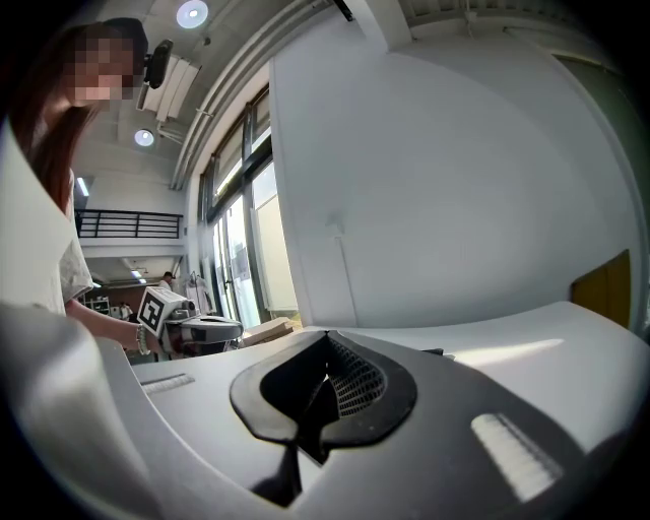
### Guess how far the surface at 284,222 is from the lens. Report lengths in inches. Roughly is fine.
41 in

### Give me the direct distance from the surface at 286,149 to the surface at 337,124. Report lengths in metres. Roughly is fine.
0.46 m

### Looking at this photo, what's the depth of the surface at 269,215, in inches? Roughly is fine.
67 in

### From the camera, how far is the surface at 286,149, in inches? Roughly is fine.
42 in

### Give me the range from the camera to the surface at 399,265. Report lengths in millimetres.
655 mm

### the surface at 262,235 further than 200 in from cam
nope

